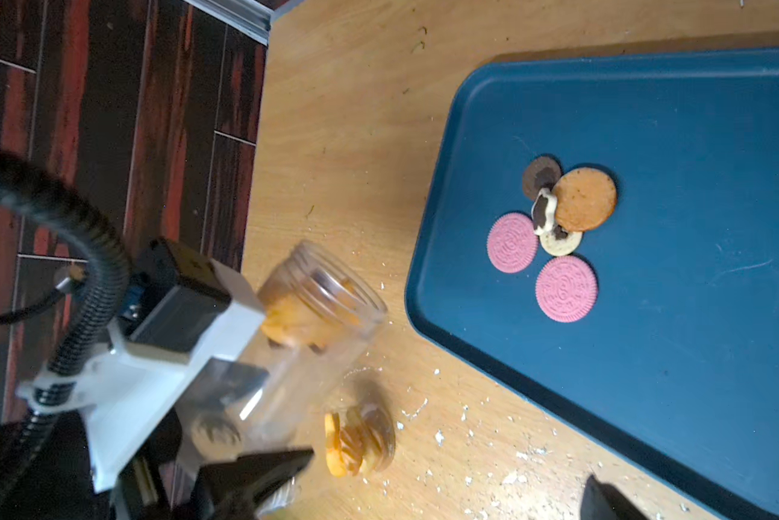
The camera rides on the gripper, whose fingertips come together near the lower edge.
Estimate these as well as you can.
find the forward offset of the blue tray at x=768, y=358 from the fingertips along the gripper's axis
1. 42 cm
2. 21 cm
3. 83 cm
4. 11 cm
4
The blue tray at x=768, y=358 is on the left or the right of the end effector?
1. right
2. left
1
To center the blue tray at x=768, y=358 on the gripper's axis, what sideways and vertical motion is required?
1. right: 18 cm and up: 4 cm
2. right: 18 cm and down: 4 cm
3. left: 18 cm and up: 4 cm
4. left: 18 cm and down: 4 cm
2
